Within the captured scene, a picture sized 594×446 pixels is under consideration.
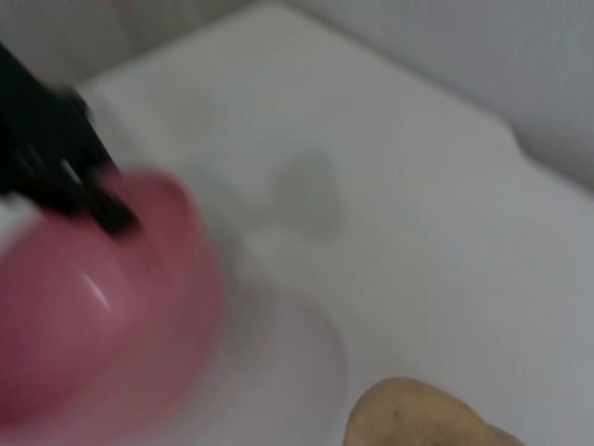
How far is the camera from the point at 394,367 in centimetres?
34.4

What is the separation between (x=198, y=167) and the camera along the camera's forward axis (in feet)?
1.722

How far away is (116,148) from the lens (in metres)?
0.579

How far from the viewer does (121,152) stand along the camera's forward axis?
57.2 cm

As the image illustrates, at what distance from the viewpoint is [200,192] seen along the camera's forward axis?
50.1 cm
